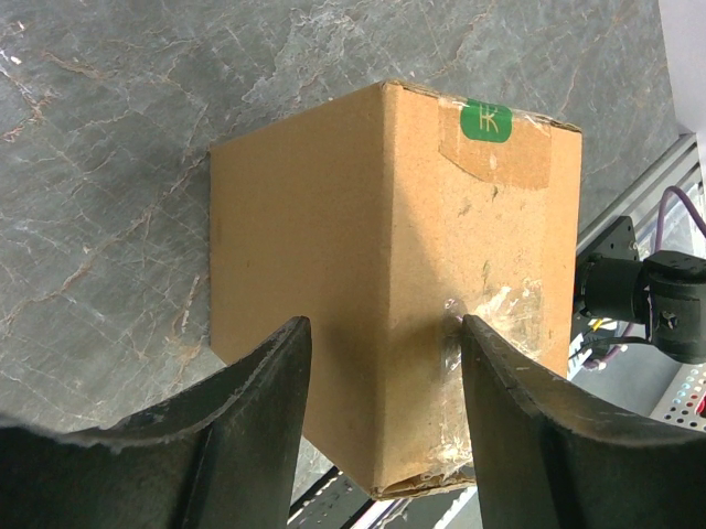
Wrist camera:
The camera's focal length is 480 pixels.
| closer one (the spot at pixel column 674, row 101, the spot at pixel column 42, row 334) | spot at pixel column 42, row 334 |
| the spot at pixel column 694, row 298 distance to camera (centimetres) | 36.1 |
| the spot at pixel column 655, row 177 depth estimate (centimetres) | 56.1 |
| camera range to the spot at pixel column 166, row 446 (centimetres) | 5.4 |
| the spot at pixel column 558, row 346 distance from viewpoint (centimetres) | 17.5 |
| the spot at pixel column 121, row 315 z-depth (centimetres) | 26.2 |
| true distance the spot at pixel column 674, row 101 to the spot at pixel column 42, row 334 (centimetres) | 71.6 |
